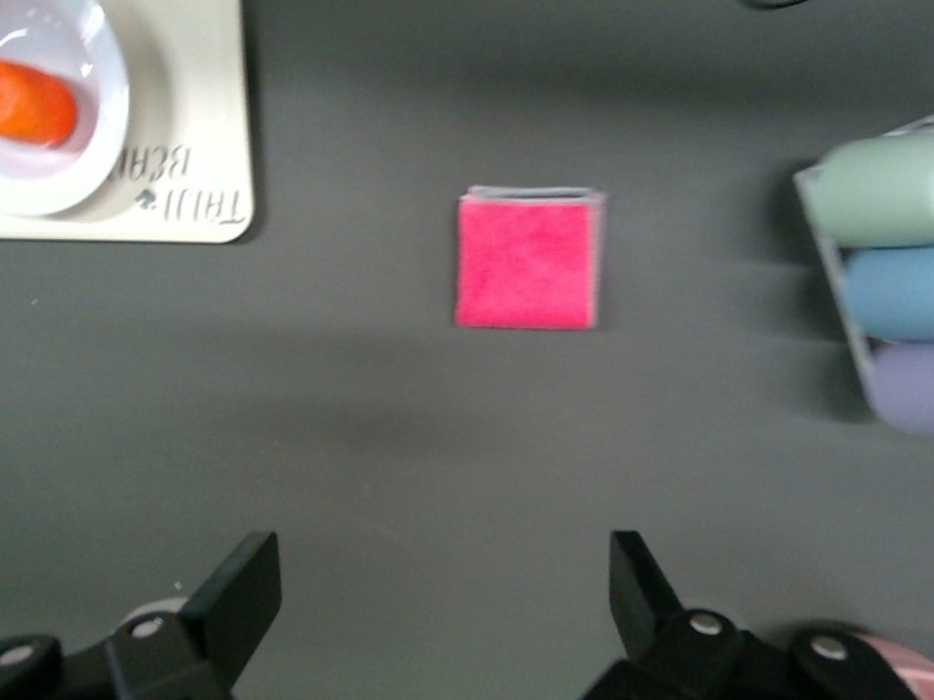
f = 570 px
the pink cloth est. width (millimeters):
123
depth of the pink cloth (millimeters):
491
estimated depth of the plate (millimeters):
492
